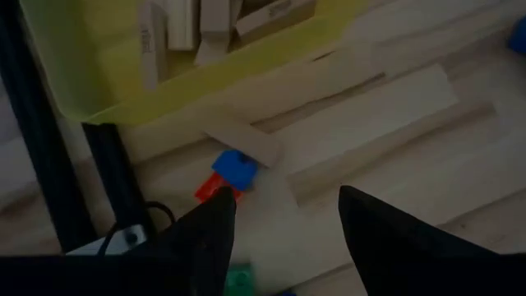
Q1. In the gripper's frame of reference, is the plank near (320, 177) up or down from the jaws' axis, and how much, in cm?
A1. down 5.1 cm

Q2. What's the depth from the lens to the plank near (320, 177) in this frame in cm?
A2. 24.5 cm

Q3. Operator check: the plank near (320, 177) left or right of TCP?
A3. right

